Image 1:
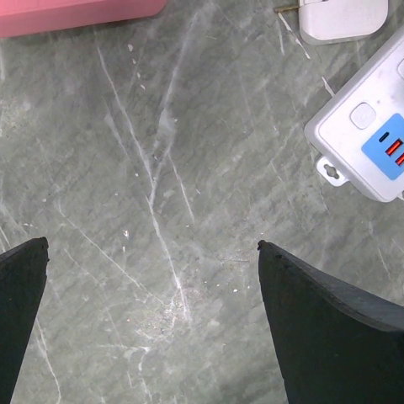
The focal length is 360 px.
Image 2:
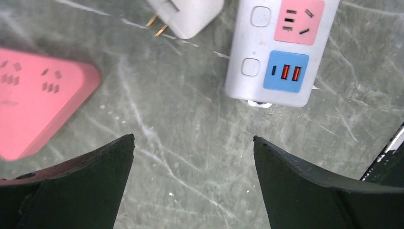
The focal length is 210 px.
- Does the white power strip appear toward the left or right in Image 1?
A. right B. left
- A
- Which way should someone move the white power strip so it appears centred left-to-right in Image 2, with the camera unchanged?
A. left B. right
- A
